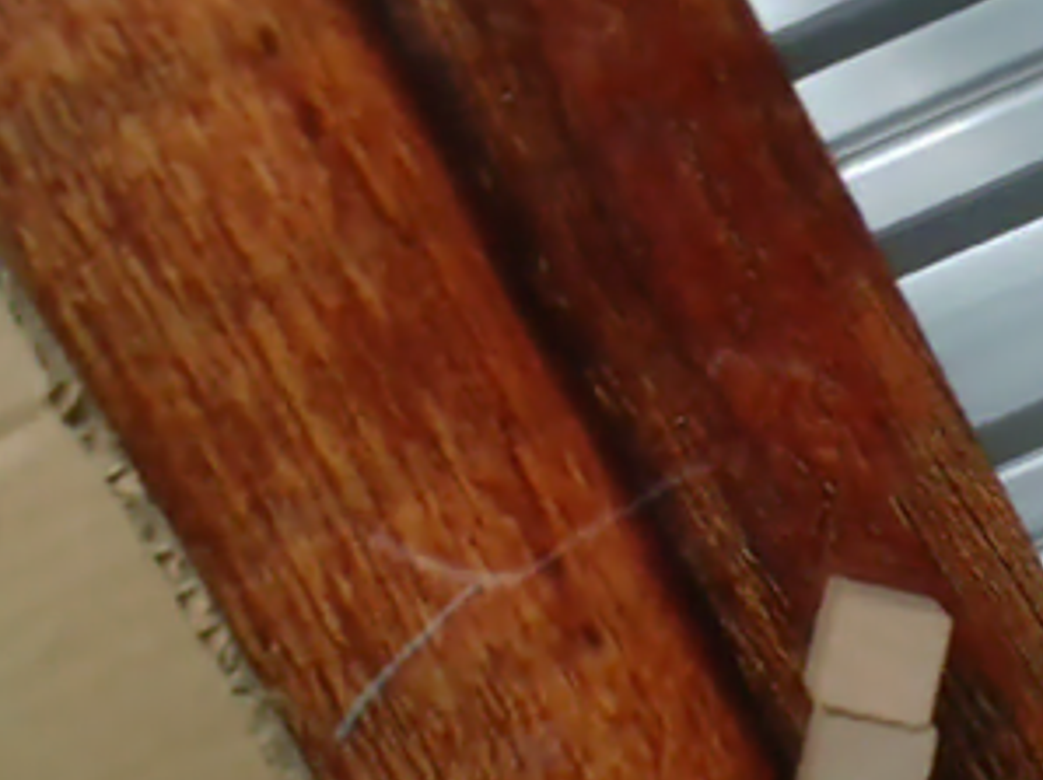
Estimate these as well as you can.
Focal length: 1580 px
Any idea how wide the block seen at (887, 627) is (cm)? roughly 2.2cm
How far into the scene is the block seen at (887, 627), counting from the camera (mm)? I'd estimate 266mm.
